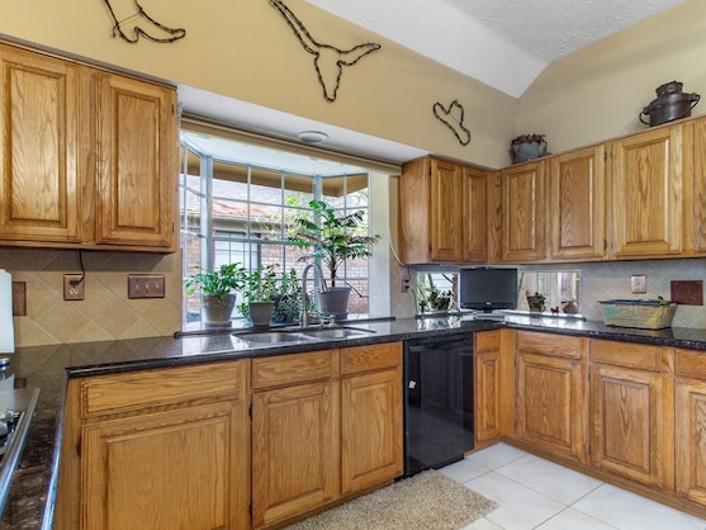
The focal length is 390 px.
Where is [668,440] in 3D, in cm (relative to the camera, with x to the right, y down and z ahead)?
(167, 93, 209)

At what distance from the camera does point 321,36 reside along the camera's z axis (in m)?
2.26

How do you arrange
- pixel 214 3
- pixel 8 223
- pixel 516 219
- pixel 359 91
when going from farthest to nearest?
pixel 516 219, pixel 359 91, pixel 214 3, pixel 8 223

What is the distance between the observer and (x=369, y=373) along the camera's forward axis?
7.09ft

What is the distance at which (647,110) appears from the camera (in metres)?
2.52

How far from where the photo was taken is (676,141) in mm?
2328

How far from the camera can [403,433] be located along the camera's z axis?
7.54 feet

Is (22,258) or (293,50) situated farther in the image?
(293,50)

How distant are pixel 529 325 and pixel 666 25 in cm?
221

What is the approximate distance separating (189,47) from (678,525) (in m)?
3.37

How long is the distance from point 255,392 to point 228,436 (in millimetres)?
213

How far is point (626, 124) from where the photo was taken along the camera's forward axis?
2826 millimetres

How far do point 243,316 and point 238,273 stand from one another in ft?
1.04

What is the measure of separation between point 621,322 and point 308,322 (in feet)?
6.72

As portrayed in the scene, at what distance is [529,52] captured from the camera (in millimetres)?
3114

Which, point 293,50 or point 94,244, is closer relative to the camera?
point 94,244

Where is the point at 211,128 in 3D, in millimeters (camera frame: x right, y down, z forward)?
(-810, -776, 2202)

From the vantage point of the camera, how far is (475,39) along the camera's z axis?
2819 millimetres

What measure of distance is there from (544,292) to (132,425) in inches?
122

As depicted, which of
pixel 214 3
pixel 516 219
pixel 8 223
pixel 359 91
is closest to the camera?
pixel 8 223

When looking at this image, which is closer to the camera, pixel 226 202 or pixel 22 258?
pixel 22 258

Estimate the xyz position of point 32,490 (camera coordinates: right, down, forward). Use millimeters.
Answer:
(-493, 346, 593)

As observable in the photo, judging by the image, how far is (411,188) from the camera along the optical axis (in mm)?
3052
